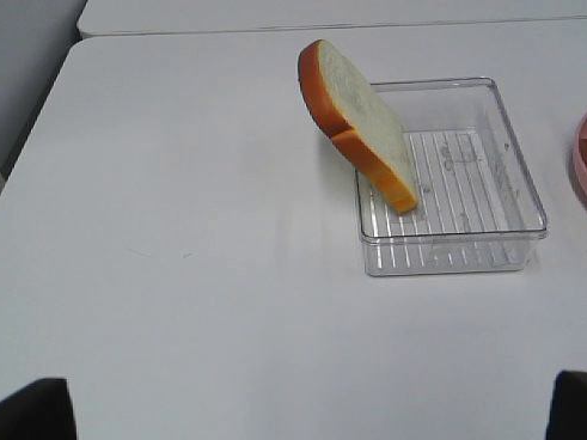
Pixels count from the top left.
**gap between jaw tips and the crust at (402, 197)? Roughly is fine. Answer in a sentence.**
Measured at the fingertips, my distance to the crust at (402, 197) is 37 centimetres.

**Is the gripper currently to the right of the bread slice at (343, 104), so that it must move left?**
No

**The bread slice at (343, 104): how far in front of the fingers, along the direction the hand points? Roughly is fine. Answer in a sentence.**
Depth-wise, along the approach, the bread slice at (343, 104) lies in front of the fingers by 34 centimetres.

